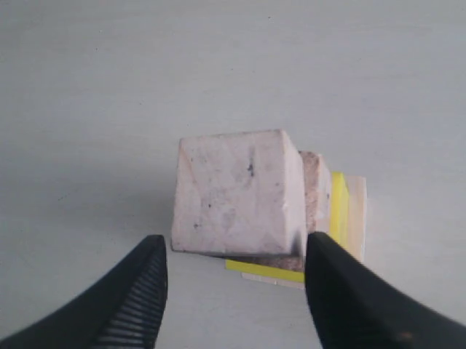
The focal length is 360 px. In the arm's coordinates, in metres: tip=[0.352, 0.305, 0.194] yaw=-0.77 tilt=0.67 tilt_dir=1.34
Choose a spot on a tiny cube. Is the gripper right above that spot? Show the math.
Tiny cube: pixel (237, 192)
Going straight down, the gripper lands at: (236, 260)
Offset right in the image ≈ 0.002 m
Offset up in the image ≈ 0.023 m
Image right, in the arm's axes = (cos(yaw), sin(yaw)) = (cos(-0.77), sin(-0.77)) = (0.718, -0.696)
Image up, in the arm's axes = (-sin(yaw), cos(yaw)) = (0.696, 0.718)
Move = offset right × image right + offset up × image up = 0.002 × (0.718, -0.696) + 0.023 × (0.696, 0.718) = (0.017, 0.015) m
Target = tip + move = (0.352, 0.305) + (0.017, 0.015) = (0.369, 0.320) m
Length of the move = √(0.017² + 0.015²) = 0.023 m
Lined up (within 0.02 m)? 0.023 ≥ 0.02, so no
